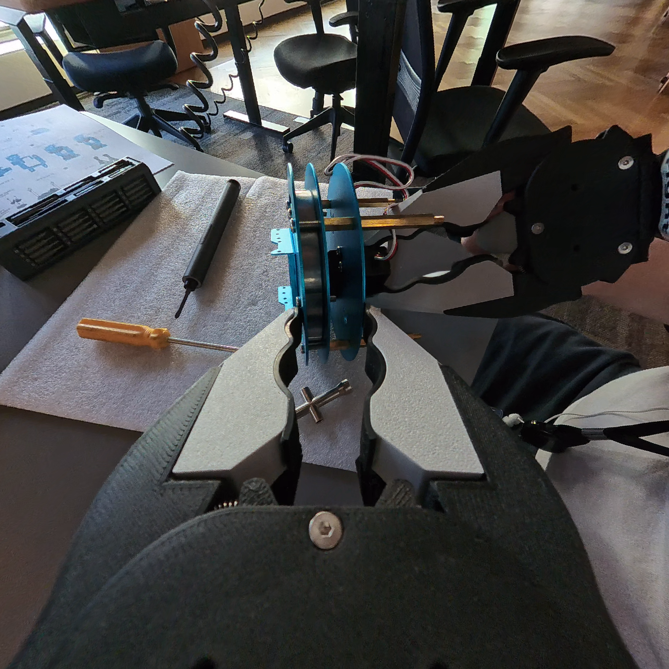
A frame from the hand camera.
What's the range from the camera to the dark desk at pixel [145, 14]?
About 1.030 m
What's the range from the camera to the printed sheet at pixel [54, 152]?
About 0.391 m
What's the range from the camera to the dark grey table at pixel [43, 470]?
About 0.181 m
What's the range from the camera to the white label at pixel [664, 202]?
About 0.128 m
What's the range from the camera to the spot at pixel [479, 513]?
About 0.056 m
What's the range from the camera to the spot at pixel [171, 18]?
About 1.106 m
